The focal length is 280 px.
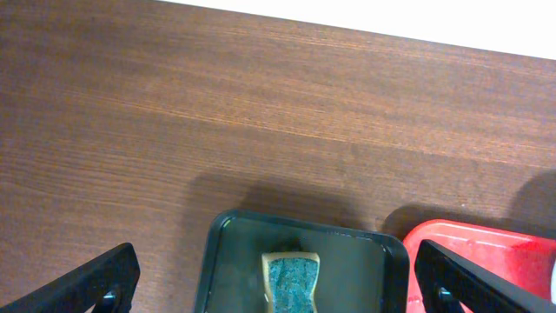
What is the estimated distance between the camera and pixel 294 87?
339mm

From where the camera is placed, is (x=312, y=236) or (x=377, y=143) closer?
(x=312, y=236)

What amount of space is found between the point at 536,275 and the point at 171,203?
40.0 centimetres

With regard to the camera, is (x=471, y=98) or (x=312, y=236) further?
(x=471, y=98)

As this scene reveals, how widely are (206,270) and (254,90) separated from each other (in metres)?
0.204

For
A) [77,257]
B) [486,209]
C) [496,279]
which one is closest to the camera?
[496,279]

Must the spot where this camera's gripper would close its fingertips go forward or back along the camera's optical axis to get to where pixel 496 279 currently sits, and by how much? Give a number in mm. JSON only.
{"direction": "back", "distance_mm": 29}

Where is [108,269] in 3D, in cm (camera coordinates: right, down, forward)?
(-4.8, 3.2, 7.9)

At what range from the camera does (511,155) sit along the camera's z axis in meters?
0.334

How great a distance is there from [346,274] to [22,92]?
1.365 feet

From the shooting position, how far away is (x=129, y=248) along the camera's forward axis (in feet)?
0.300

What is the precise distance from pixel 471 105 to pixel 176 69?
36.3 cm

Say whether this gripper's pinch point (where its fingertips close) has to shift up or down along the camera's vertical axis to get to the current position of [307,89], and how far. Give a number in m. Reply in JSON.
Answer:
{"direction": "up", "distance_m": 0.114}

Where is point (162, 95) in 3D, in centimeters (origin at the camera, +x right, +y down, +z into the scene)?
(-13.5, -7.3, 32.9)

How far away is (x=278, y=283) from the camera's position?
267 millimetres

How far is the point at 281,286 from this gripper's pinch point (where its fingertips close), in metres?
0.192

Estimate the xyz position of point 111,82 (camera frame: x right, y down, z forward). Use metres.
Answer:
(-0.197, -0.089, 0.330)

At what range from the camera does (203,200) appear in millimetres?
305

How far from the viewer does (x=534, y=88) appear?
0.355 meters

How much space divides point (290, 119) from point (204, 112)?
0.328 feet

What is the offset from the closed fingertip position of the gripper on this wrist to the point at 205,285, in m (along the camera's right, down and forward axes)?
(-0.070, 0.091, 0.179)

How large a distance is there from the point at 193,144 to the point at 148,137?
2.04 inches

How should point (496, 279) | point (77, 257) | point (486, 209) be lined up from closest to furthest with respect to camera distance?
point (496, 279) < point (77, 257) < point (486, 209)

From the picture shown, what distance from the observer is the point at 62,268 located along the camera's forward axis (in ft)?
0.932

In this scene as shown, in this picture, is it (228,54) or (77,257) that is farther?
(228,54)

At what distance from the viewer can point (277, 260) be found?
0.896ft

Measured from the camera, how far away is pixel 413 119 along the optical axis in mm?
337
